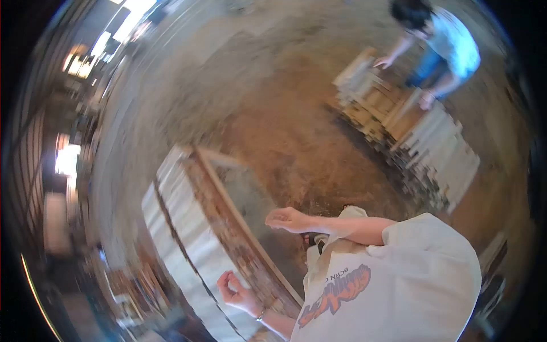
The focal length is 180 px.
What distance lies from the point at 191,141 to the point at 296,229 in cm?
194.4

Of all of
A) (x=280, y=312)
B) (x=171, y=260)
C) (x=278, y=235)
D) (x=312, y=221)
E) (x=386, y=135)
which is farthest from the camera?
(x=278, y=235)

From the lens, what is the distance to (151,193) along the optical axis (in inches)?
36.15

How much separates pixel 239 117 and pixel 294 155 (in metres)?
0.768

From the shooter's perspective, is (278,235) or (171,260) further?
(278,235)

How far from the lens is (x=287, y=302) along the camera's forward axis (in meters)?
0.663

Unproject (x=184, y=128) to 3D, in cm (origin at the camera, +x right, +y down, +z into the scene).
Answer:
(-116.1, -66.6, 201.4)

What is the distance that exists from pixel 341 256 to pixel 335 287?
0.113 metres

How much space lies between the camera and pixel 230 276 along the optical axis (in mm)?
379

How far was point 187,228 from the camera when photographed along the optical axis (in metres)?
0.749

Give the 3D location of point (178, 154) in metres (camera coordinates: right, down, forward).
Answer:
(-0.493, -0.127, 0.811)

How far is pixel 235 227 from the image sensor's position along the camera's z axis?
0.793 meters

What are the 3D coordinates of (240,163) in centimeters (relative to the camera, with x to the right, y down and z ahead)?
(-31.8, -15.3, 169.7)

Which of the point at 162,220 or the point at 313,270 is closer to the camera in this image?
the point at 313,270

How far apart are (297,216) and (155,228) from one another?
902mm

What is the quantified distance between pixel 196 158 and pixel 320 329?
96.9 centimetres

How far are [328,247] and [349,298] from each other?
10.56 inches

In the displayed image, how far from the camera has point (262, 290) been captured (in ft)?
2.155

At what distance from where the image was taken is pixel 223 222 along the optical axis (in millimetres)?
768

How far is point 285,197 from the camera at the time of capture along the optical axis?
1.464 metres

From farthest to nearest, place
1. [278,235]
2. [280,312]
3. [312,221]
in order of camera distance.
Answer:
1. [278,235]
2. [280,312]
3. [312,221]

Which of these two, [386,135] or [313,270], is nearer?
[313,270]

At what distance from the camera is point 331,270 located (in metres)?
0.344
